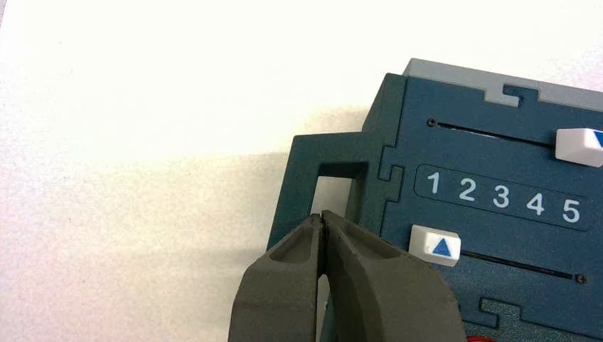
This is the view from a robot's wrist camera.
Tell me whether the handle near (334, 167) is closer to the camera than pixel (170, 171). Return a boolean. true
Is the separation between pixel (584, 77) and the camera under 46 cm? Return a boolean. true
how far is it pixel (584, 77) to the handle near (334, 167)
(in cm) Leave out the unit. 22.9
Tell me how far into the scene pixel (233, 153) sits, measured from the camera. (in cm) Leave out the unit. 22.6
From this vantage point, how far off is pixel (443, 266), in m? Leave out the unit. 0.129
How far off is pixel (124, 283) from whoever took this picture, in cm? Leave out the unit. 21.1
